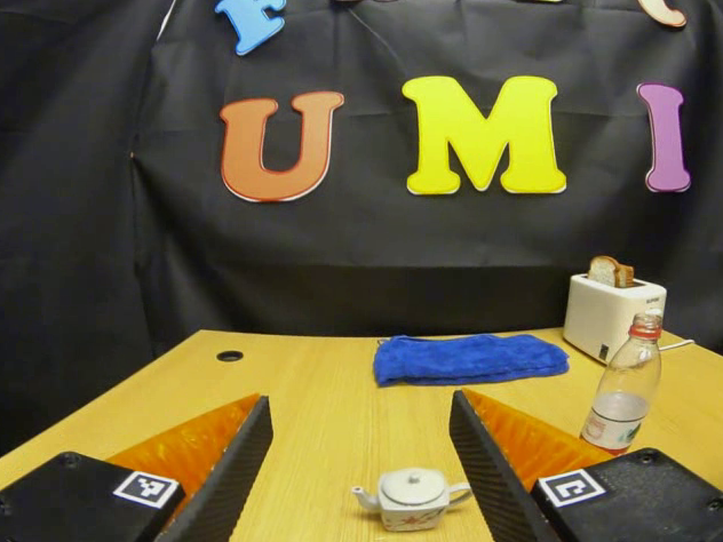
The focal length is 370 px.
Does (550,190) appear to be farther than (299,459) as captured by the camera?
Yes

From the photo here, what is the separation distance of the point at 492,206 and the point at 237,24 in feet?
2.729

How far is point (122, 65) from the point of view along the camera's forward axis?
647mm

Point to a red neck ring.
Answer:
(645,328)

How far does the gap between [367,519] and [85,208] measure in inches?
32.75

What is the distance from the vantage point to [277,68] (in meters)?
0.725

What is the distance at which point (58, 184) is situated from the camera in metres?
0.563

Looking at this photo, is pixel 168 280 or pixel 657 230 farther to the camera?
pixel 168 280

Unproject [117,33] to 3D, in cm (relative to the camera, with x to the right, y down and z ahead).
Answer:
(-64.8, -68.6, 59.1)

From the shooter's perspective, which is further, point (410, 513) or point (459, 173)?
point (459, 173)

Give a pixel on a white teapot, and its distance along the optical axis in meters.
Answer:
(412, 499), 0.216 meters

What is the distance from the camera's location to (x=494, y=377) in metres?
0.530

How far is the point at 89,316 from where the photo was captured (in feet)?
2.151

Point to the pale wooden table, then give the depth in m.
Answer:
(325, 380), 0.566 m

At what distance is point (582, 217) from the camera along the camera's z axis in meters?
0.635

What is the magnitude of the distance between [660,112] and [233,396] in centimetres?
104.1

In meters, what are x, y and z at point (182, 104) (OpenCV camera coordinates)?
(-0.447, -0.459, 0.739)

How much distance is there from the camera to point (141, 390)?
467 mm

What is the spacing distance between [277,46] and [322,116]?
264 mm

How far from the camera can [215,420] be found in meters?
0.115
